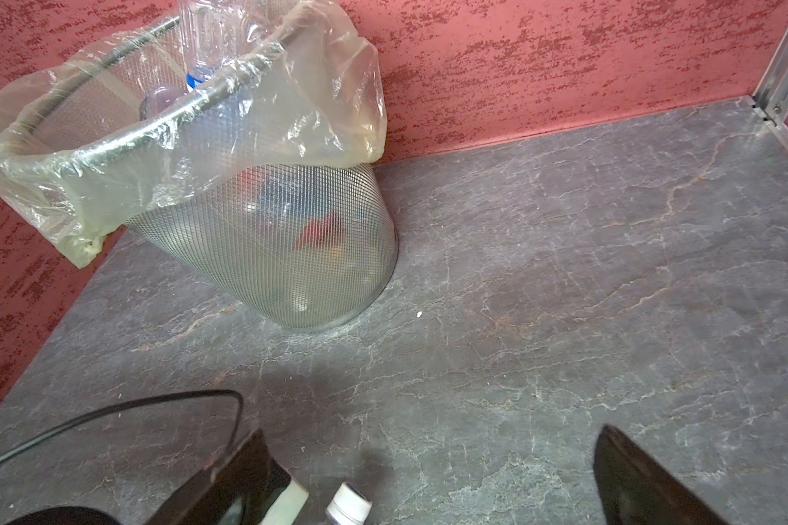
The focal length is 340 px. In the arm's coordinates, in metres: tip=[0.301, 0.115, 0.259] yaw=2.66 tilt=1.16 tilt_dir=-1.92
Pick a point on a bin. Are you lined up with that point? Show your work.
Bin: at (275, 256)
Spot straight below the gripper: (509, 510)
Gap right in the picture ≈ -0.170 m
Gap up in the picture ≈ 0.175 m
Picture right, in the arm's axes = (cos(yaw), sin(yaw)) = (cos(2.66), sin(2.66)) = (-0.886, 0.463)
Picture up, in the arm's axes = (-sin(yaw), cos(yaw)) = (-0.463, -0.886)
Move = gap right * picture right + gap up * picture up = -0.170 * (-0.886, 0.463) + 0.175 * (-0.463, -0.886) = (0.070, -0.234) m
New position = tip + move = (0.301, 0.115) + (0.070, -0.234) = (0.371, -0.119) m
Length of the move = sqrt(0.070^2 + (-0.234)^2) = 0.244 m
Lined up (within 0.02 m)? 0.244 >= 0.02, so no
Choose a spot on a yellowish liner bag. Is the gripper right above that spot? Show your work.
Yellowish liner bag: at (317, 71)
Spot straight below the gripper: (509, 510)
Gap right in the picture ≈ -0.075 m
Gap up in the picture ≈ 0.232 m
Picture right, in the arm's axes = (cos(yaw), sin(yaw)) = (cos(2.66), sin(2.66)) = (-0.886, 0.463)
Picture up, in the arm's axes = (-sin(yaw), cos(yaw)) = (-0.463, -0.886)
Move = gap right * picture right + gap up * picture up = -0.075 * (-0.886, 0.463) + 0.232 * (-0.463, -0.886) = (-0.041, -0.240) m
New position = tip + move = (0.301, 0.115) + (-0.041, -0.240) = (0.260, -0.125) m
Length of the move = sqrt((-0.041)^2 + (-0.240)^2) = 0.243 m
Lined up (within 0.02 m)? 0.243 >= 0.02, so no
